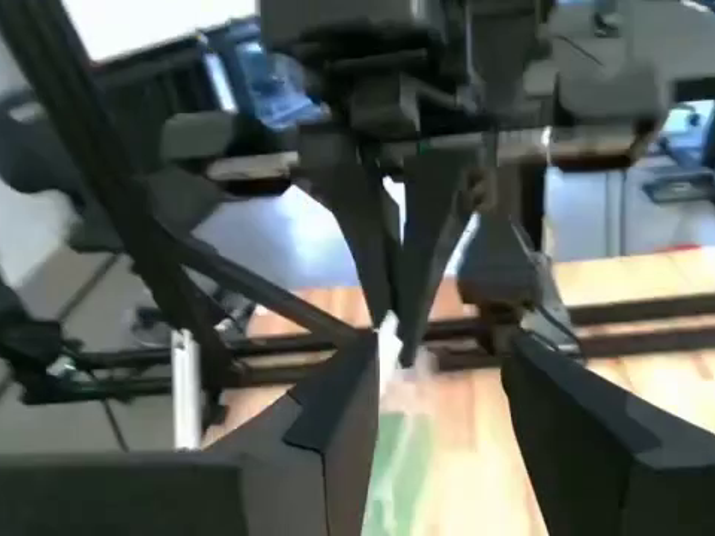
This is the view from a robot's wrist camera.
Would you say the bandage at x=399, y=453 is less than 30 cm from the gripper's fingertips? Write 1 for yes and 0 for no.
0

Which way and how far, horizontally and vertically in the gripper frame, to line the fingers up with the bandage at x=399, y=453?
left 1.2 cm / down 30.4 cm

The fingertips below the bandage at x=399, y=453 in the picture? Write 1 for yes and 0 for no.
0

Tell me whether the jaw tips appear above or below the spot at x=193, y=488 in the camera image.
above

